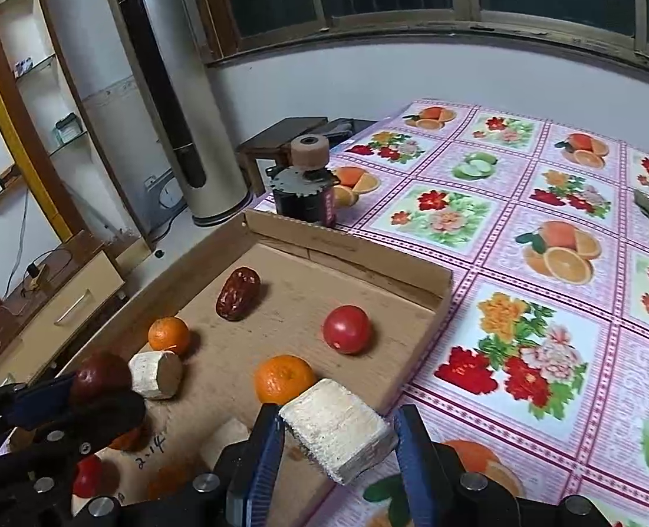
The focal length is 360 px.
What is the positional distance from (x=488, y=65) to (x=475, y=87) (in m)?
0.103

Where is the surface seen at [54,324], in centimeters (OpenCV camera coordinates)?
(-126.1, 22.4, 133.2)

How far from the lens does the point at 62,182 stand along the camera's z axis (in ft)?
4.889

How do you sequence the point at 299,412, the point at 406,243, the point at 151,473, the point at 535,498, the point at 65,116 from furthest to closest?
1. the point at 65,116
2. the point at 406,243
3. the point at 151,473
4. the point at 535,498
5. the point at 299,412

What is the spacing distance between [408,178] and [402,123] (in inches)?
7.15

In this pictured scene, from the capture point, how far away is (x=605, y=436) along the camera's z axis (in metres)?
0.147

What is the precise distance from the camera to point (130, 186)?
187.3cm

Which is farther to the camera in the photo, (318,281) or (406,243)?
(406,243)

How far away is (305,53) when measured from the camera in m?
1.447

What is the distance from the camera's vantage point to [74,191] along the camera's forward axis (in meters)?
1.613

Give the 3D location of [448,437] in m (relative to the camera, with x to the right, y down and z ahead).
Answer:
(0.070, 0.096, 0.177)

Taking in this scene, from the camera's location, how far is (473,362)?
212 millimetres

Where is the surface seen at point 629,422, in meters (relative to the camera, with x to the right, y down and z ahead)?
(0.188, 0.088, 0.147)

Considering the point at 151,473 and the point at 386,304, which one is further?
the point at 386,304

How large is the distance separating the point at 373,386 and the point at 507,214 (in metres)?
0.226

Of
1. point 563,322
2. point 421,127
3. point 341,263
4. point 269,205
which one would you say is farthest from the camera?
point 421,127

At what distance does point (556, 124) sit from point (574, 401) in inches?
17.92

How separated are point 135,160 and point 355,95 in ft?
4.208

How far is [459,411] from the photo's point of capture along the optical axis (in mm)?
188

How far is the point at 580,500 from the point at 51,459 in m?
0.155

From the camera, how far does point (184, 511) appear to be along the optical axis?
60 mm

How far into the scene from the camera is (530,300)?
239 mm

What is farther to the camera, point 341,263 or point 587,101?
point 587,101
